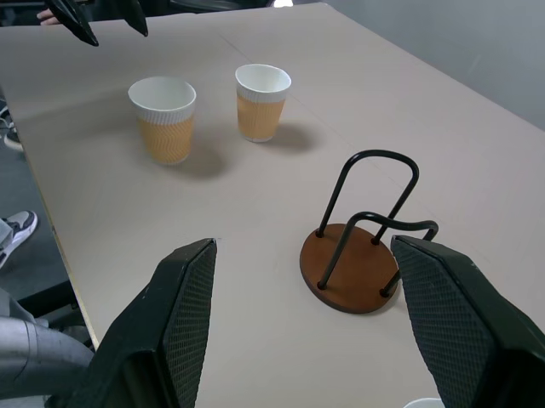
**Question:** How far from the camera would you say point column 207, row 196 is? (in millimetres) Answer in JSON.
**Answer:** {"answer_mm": 380}

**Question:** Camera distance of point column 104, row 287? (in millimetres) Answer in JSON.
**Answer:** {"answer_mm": 293}

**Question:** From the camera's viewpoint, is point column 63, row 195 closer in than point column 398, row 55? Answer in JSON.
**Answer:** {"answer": true}

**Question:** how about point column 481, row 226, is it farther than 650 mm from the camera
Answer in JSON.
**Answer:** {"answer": false}

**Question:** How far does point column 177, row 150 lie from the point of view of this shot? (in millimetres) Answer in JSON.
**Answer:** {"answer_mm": 394}

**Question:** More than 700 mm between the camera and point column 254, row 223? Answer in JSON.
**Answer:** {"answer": false}

